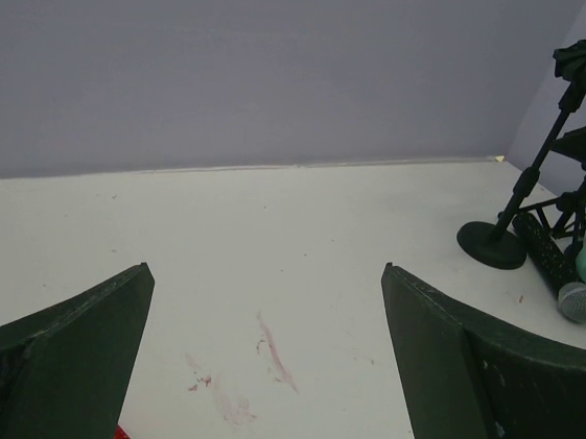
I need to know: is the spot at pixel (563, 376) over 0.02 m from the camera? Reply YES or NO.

YES

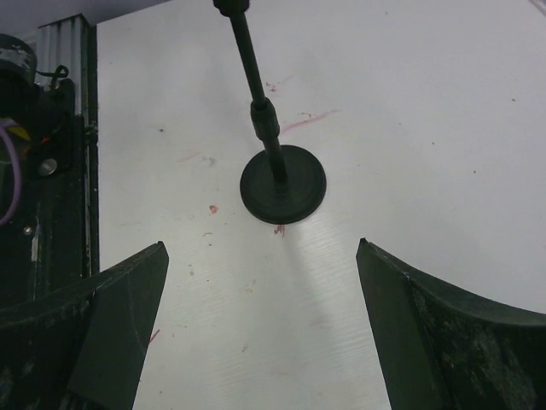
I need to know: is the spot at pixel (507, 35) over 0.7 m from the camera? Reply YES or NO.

NO

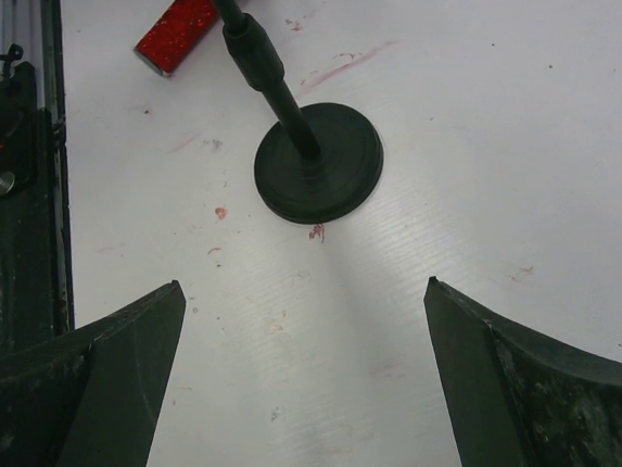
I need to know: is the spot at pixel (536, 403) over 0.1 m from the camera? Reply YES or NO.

NO

